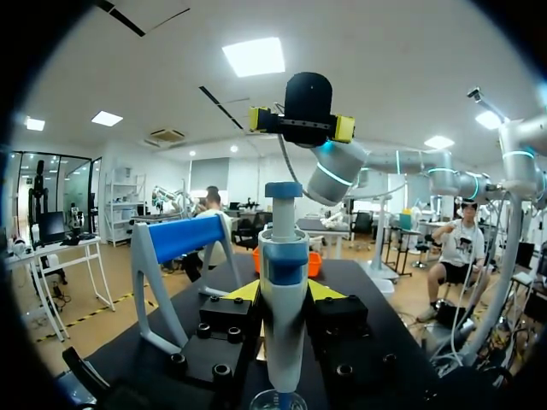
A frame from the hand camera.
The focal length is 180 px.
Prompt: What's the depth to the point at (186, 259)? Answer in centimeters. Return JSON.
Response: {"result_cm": 183}

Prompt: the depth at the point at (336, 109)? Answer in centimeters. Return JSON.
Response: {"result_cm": 261}

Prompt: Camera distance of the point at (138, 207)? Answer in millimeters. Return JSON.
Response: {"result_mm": 3801}

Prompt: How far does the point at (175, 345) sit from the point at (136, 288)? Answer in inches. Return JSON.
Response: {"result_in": 6}

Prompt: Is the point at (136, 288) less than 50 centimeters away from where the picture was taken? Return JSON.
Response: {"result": true}

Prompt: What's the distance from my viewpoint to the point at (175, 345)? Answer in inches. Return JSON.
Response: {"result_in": 11}

